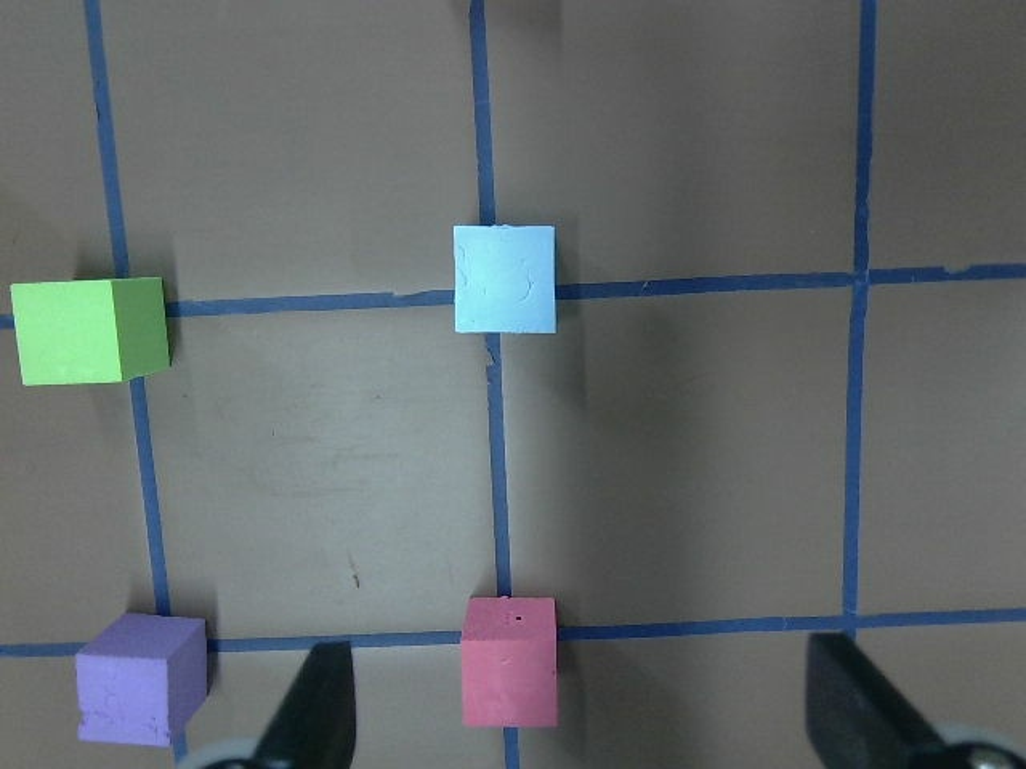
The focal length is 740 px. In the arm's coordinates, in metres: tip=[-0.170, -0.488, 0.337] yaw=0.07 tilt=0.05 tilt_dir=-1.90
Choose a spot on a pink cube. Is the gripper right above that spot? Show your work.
Pink cube: at (507, 648)
Going straight down, the gripper lands at: (544, 397)
Error right in the picture ~ -0.026 m
Error up in the picture ~ -0.155 m
Picture right, in the arm's axes = (cos(yaw), sin(yaw)) = (cos(0.07), sin(0.07)) = (0.998, 0.070)
Picture up, in the arm's axes = (-sin(yaw), cos(yaw)) = (-0.070, 0.998)
Move = error right * picture right + error up * picture up = -0.026 * (0.998, 0.070) + (-0.155) * (-0.070, 0.998) = (-0.015, -0.157) m
New position = tip + move = (-0.170, -0.488) + (-0.015, -0.157) = (-0.185, -0.645) m
Length of the move = sqrt((-0.015)**2 + (-0.157)**2) = 0.158 m
Lined up (within 0.02 m)? 0.158 >= 0.02, so no
